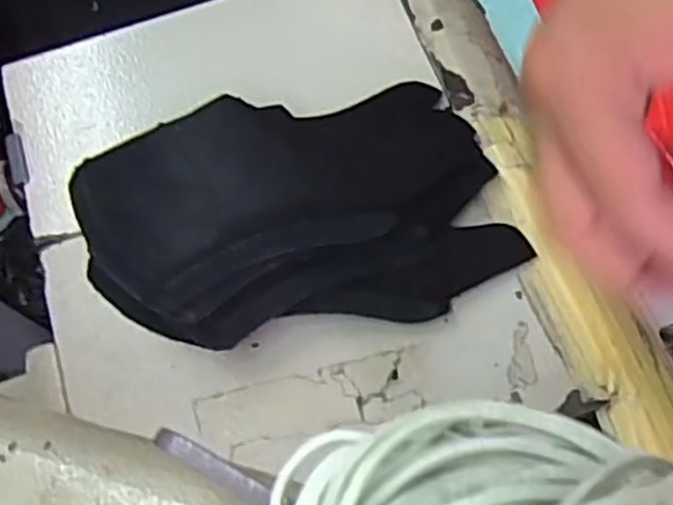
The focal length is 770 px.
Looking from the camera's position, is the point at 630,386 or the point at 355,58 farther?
the point at 355,58

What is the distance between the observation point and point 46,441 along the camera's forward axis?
6.34 inches

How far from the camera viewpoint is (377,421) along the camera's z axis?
0.879 ft

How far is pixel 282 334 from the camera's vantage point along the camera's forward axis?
28.2 centimetres

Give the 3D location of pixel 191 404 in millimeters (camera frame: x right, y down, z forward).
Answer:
(-52, 55, 276)

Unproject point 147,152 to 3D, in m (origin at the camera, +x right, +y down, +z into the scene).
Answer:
(-0.069, -0.037, 0.284)

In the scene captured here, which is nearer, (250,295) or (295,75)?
(250,295)

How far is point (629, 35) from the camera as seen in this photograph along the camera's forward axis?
182mm

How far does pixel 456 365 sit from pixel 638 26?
13.6 cm

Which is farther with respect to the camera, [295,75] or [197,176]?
[295,75]

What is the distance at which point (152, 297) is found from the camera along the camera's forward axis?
26.7 centimetres

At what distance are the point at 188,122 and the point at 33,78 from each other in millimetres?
93

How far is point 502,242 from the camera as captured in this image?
28.6 cm

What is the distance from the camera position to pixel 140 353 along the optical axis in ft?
0.934

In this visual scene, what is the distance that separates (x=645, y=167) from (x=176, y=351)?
176 millimetres

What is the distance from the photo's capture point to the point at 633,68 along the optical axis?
7.22 inches

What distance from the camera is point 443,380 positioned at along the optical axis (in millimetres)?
271

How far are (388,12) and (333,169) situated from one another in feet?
0.320

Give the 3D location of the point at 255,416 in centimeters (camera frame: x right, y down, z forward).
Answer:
(-2.9, 5.8, 27.3)

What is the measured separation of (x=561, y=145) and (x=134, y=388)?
0.574 feet

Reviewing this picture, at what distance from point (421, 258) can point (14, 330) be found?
26.2 centimetres
